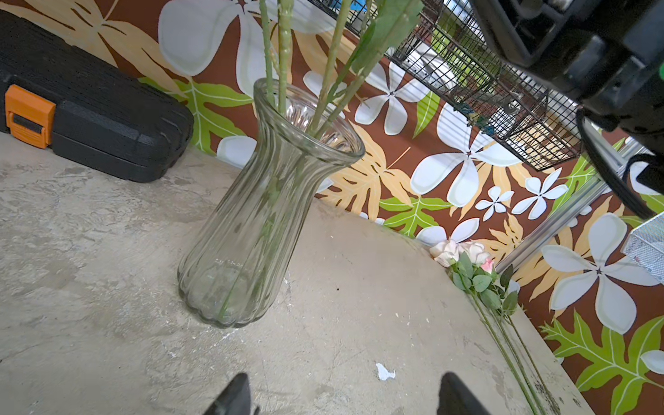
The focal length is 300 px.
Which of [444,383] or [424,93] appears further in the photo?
[424,93]

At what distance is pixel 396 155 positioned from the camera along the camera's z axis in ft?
2.075

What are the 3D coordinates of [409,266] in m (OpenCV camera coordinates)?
(0.160, 0.114, 0.611)

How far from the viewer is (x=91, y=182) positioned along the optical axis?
1.179ft

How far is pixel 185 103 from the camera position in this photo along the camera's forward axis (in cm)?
51.6

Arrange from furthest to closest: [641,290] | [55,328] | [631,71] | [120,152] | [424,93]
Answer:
[641,290] > [424,93] > [120,152] > [55,328] > [631,71]

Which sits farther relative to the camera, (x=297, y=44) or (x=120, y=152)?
(x=297, y=44)

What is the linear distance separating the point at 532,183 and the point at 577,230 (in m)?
0.193

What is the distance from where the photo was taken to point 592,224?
2.446 ft

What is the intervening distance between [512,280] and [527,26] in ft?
3.028

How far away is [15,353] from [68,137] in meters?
0.219

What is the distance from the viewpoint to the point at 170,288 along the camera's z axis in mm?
313

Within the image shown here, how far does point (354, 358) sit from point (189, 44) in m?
0.477

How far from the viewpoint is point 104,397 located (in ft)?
0.740

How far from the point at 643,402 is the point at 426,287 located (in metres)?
0.489

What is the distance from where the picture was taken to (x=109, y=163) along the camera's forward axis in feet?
1.211

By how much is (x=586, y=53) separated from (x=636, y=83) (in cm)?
2.2

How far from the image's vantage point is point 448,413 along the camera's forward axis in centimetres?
8.0

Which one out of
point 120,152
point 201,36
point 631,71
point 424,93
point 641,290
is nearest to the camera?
point 631,71

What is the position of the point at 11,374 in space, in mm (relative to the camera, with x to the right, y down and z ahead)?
(-214, 105, 211)

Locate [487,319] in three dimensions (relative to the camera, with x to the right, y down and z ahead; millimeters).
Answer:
(333, 224, 626)

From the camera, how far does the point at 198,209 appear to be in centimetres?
41.8

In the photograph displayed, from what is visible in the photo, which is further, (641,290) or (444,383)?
(641,290)
